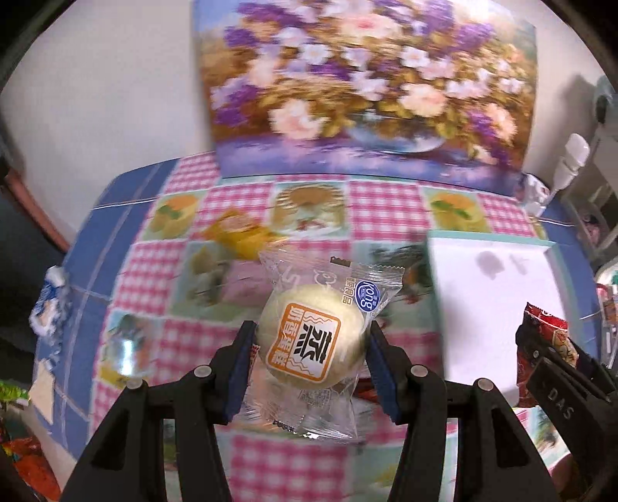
Q1. For my depth test, please say which of the round bun at (313, 344) and the flower painting at (367, 85) is the farther object.
A1. the flower painting

Q2. Is the spot at pixel (115, 271) at a shallower depth than the spot at pixel (462, 379)?
A2. no

Q3. Who's farther from the camera here, the spot at pixel (389, 316) or the tablecloth at (382, 201)?
A3. the tablecloth at (382, 201)

